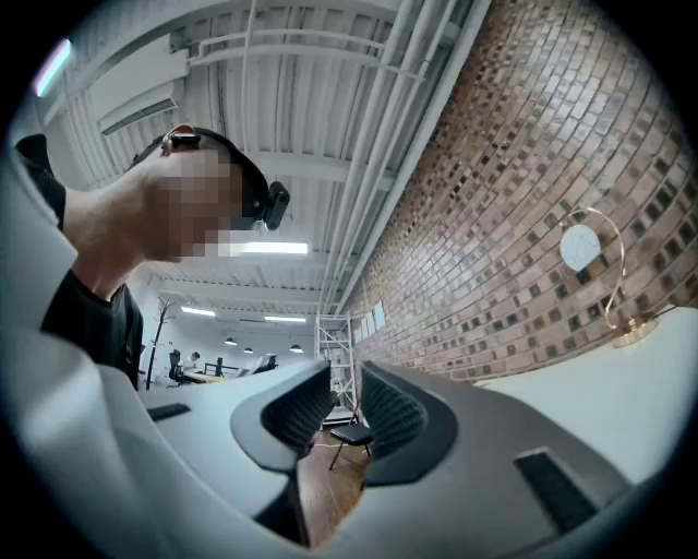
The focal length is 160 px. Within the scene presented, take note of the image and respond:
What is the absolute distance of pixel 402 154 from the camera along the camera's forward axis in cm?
166.9

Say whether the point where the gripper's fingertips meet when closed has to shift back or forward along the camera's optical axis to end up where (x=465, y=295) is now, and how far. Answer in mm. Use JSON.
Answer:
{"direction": "forward", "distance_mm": 697}

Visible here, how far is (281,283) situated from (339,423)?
327.2 cm

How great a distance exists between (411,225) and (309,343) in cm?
470.2

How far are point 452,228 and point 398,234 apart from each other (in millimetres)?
695

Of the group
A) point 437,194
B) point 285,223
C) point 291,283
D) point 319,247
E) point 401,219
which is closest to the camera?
point 437,194

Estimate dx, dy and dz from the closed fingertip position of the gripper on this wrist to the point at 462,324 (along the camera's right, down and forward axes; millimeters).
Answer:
(653, 213, 687)

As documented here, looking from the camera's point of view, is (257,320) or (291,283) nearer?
(291,283)

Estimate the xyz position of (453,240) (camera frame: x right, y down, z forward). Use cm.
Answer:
(65.3, -22.6, 90.6)

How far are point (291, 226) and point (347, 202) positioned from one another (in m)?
1.182

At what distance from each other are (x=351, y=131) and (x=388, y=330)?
7.210ft

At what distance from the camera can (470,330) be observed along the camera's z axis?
2.421ft

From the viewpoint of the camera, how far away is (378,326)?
1.882 metres

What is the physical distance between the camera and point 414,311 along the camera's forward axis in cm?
125.2

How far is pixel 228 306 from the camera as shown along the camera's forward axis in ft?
14.812

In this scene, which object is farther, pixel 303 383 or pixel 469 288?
pixel 469 288

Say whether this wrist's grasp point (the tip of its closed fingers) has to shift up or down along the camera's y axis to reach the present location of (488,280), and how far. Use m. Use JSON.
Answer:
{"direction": "up", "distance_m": 0.039}

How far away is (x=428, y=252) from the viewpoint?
114.4cm

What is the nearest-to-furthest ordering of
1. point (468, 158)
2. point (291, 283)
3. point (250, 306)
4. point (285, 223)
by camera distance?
point (468, 158) → point (285, 223) → point (291, 283) → point (250, 306)

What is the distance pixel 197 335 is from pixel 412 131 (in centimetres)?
722.9

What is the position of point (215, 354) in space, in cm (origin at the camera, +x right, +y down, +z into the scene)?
(-423.3, 247.2, 417.2)

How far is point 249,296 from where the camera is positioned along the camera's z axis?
13.035 feet

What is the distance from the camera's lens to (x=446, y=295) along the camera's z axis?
0.941m

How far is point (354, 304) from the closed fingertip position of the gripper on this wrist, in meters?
2.892

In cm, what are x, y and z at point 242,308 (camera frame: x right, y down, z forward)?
(-328.8, 98.0, 463.3)

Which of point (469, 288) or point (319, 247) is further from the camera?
point (319, 247)

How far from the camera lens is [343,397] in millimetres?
2989
